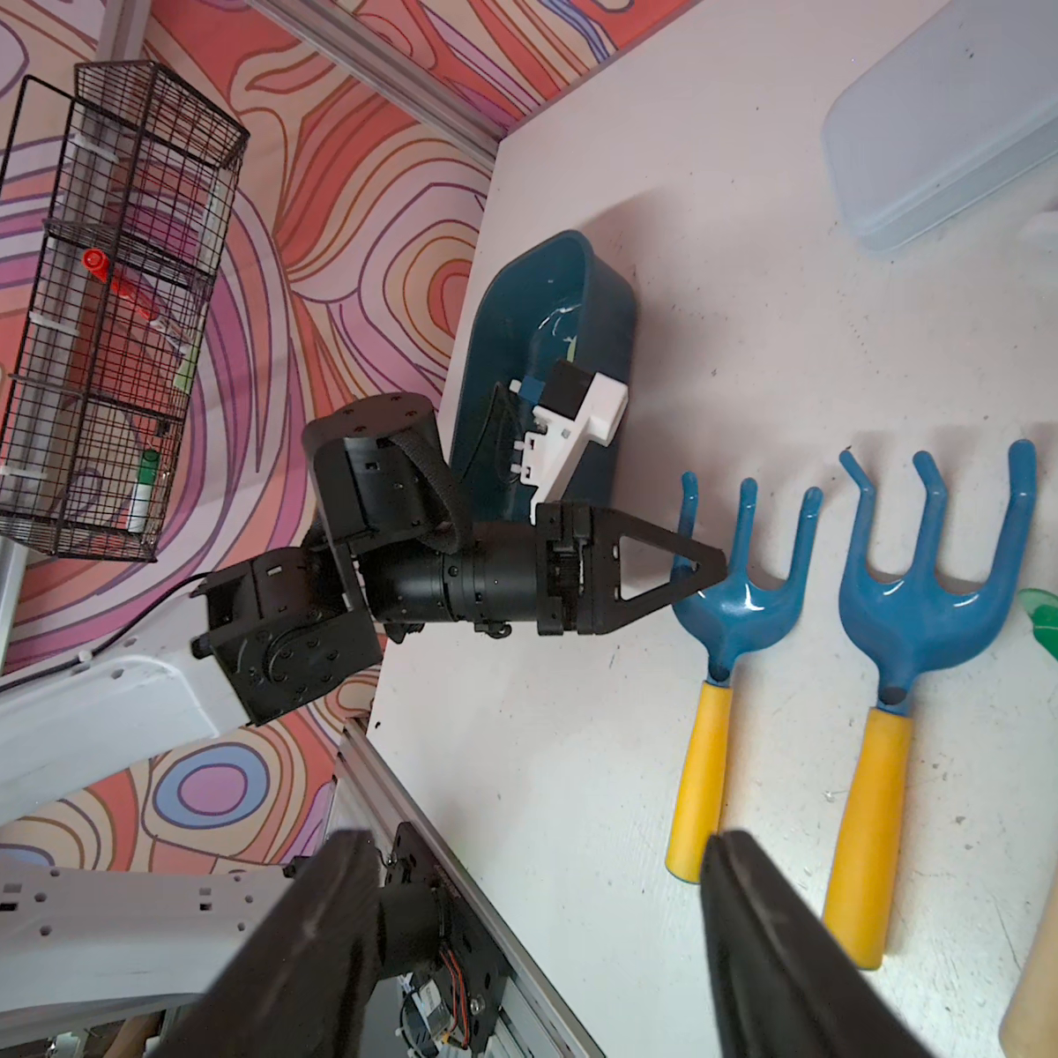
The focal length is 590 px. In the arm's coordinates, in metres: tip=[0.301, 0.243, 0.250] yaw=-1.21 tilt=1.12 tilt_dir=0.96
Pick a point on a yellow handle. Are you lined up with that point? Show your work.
Yellow handle: at (704, 762)
Where the gripper would land if it went straight down: (1008, 816)
Error right in the picture ≈ -0.135 m
Error up in the picture ≈ 0.021 m
Picture right, in the arm's axes = (cos(yaw), sin(yaw)) = (cos(-1.21), sin(-1.21)) = (0.353, -0.936)
Picture up, in the arm's axes = (-sin(yaw), cos(yaw)) = (0.936, 0.353)
Move = error right · picture right + error up · picture up = -0.135 · (0.353, -0.936) + 0.021 · (0.936, 0.353) = (-0.028, 0.134) m
Goal = tip + move = (0.301, 0.243) + (-0.028, 0.134) = (0.273, 0.377) m
Distance to move = √((-0.028)² + 0.134²) = 0.137 m
Lined up (within 0.02 m)? 0.137 ≥ 0.02, so no
